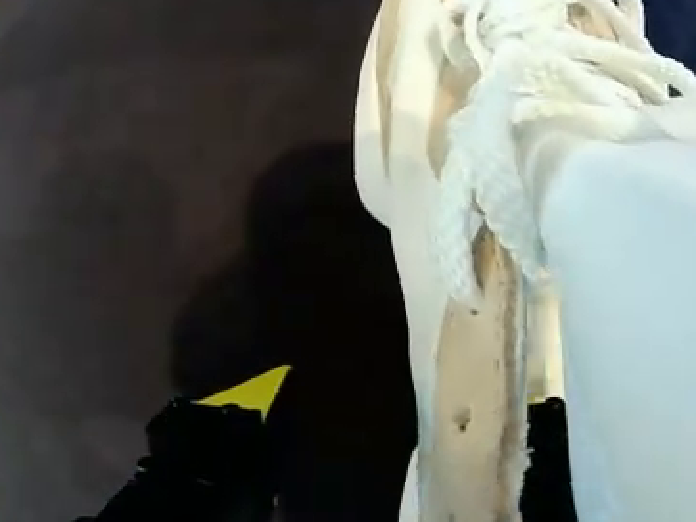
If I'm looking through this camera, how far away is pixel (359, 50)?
Around 15.6cm.
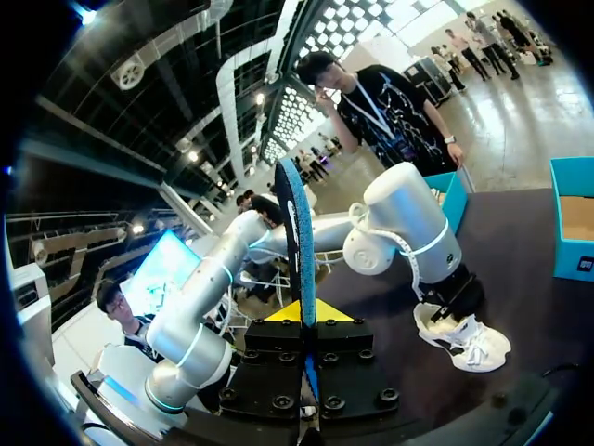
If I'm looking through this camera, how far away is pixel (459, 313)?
Around 26.2cm.
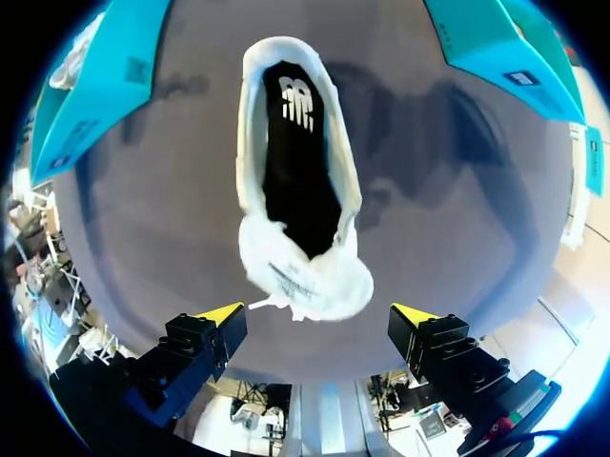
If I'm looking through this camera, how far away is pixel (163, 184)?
Around 20.7cm.
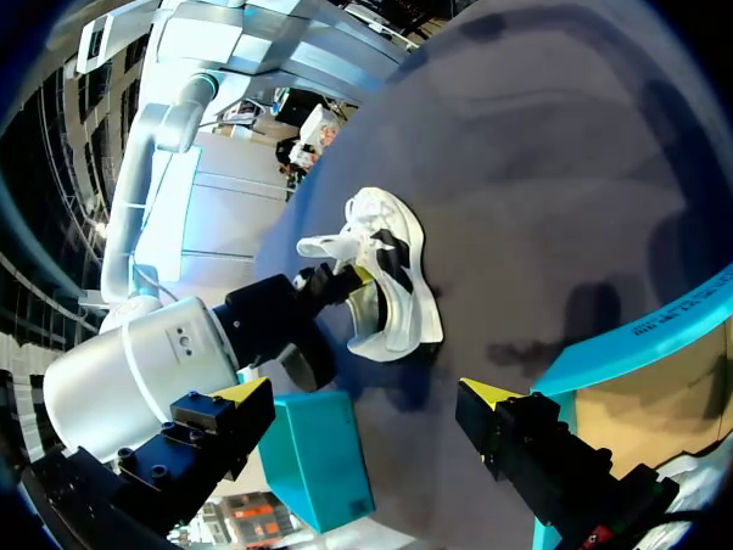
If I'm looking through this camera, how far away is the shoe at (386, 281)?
Around 31.9cm.
